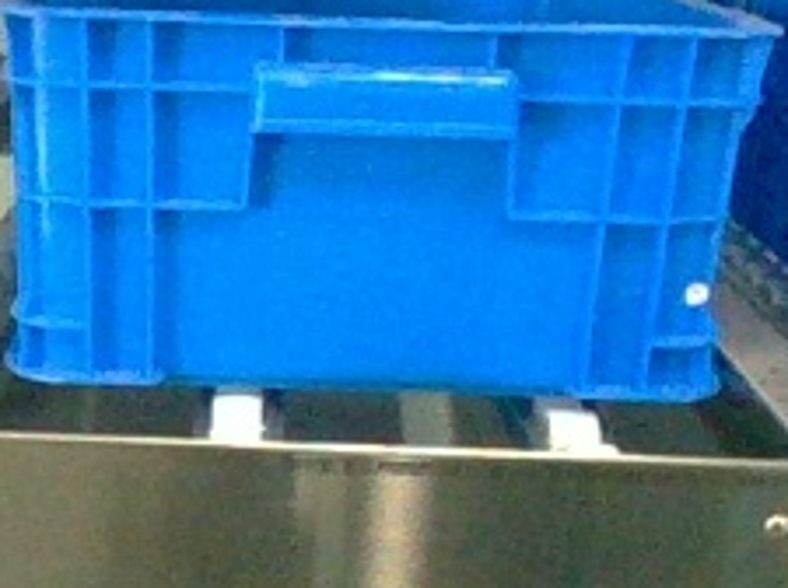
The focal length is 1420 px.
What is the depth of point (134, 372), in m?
0.620
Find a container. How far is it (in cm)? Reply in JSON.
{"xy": [320, 162], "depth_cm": 58.5}
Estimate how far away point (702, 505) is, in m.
0.543
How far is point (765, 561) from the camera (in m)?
0.553
